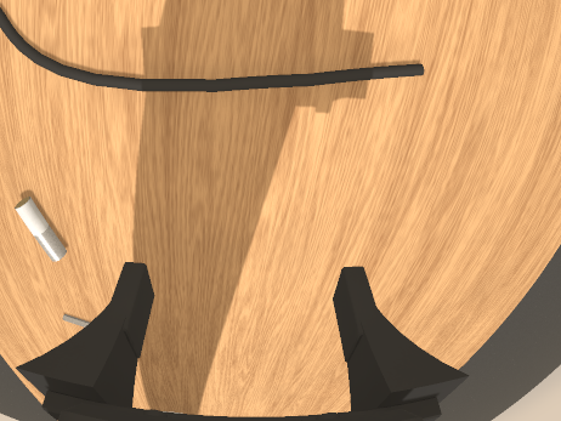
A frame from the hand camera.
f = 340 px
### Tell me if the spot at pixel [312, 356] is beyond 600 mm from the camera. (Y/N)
N

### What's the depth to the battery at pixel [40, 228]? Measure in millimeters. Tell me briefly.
Depth: 190 mm.

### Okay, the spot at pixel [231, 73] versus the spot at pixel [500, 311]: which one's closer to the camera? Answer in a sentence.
The closer one is the spot at pixel [231, 73].

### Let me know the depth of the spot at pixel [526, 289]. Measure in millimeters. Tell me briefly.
Around 308 mm.

